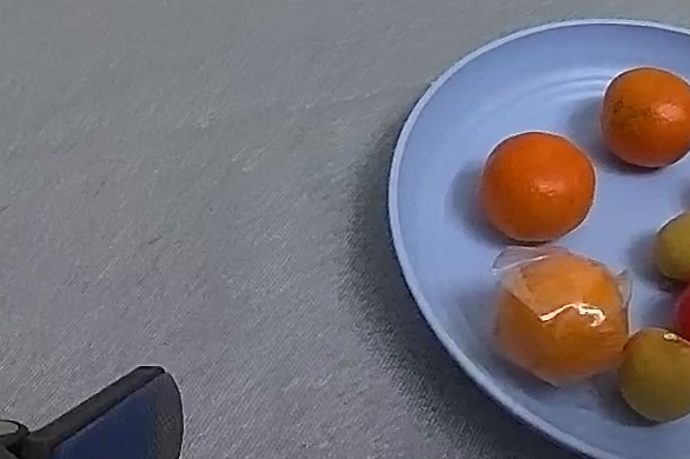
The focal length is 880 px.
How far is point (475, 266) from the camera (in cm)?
29.6
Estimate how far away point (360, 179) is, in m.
0.321
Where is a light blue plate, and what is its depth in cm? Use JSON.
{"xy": [543, 77], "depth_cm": 35.2}
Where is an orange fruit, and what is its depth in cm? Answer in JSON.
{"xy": [537, 178], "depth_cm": 29.5}
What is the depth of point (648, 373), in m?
0.254
